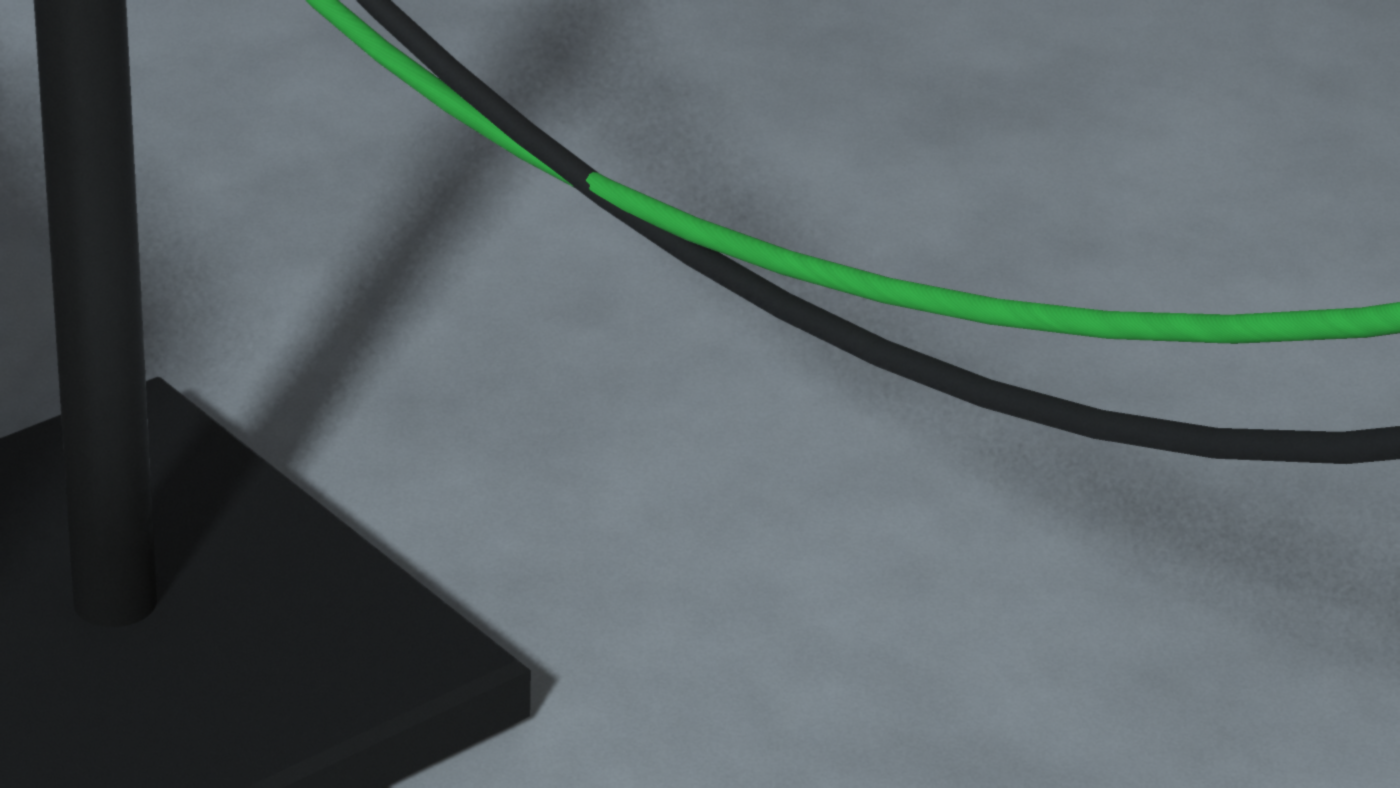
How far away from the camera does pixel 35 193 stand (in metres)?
0.873

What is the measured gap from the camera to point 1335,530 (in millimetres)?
781

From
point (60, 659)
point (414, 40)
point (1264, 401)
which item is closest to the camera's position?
point (414, 40)

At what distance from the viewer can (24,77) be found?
918 mm

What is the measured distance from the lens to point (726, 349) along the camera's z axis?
82.9 centimetres

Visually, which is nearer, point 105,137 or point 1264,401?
point 105,137

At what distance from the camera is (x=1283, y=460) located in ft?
1.476

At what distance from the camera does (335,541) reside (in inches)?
29.09

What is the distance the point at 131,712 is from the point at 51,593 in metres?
0.040

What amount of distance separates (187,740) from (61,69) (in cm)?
12.5

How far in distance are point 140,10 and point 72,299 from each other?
288 millimetres

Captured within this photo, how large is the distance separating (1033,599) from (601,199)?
239 millimetres

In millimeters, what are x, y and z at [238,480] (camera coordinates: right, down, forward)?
(-92, 17, 755)

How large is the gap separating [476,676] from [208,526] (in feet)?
0.232

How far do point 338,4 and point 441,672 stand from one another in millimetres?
166

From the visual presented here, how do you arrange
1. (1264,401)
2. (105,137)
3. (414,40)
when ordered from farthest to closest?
(1264,401), (105,137), (414,40)

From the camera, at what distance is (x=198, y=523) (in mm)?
742

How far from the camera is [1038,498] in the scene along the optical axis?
30.96 inches

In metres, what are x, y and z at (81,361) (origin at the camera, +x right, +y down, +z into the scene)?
(-0.111, -0.006, 0.681)

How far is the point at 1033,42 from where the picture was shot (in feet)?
3.127

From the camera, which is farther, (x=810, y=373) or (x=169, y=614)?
(x=810, y=373)

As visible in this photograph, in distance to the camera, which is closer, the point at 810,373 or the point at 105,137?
the point at 105,137

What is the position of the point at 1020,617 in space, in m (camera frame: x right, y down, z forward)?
(0.064, 0.044, 0.752)
